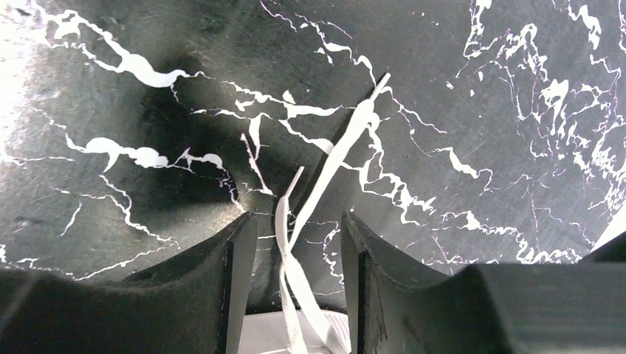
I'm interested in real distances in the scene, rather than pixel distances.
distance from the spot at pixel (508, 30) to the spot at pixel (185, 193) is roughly 22 centimetres
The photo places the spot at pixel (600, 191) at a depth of 40 centimetres.
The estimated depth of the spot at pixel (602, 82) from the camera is 29 centimetres.
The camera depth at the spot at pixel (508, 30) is 20 centimetres.
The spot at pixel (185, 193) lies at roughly 14 centimetres from the camera.
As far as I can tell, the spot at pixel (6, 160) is 11 centimetres from the camera.
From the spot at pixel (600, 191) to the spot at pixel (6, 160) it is 55 centimetres.
